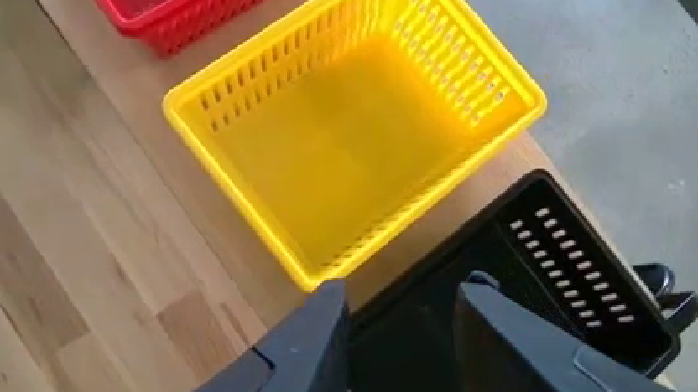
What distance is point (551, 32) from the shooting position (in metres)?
1.48

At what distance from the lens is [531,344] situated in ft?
0.25

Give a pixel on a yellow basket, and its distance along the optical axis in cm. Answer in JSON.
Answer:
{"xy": [353, 131], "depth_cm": 31.2}

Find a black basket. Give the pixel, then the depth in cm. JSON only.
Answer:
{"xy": [571, 266], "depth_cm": 28.5}

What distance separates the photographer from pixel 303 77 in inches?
12.22

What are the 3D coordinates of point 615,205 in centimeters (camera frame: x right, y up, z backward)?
(68.0, -2.4, -137.9)

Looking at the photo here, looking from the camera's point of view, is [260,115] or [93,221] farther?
[93,221]

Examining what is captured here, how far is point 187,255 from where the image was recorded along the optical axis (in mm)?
439

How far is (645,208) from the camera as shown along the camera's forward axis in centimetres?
139.3

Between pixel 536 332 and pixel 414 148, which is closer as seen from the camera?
pixel 536 332

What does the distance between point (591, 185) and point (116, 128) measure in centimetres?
123.4

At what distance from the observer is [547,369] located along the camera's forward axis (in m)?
0.07

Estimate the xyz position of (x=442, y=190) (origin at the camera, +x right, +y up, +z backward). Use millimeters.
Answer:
(44, 3, -256)

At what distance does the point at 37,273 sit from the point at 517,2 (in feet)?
4.62

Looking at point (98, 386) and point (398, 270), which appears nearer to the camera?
point (398, 270)

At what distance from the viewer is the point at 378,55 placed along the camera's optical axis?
0.32 m

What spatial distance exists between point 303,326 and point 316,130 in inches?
9.24

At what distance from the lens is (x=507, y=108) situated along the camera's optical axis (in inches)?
11.35

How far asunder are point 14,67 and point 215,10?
0.26 m
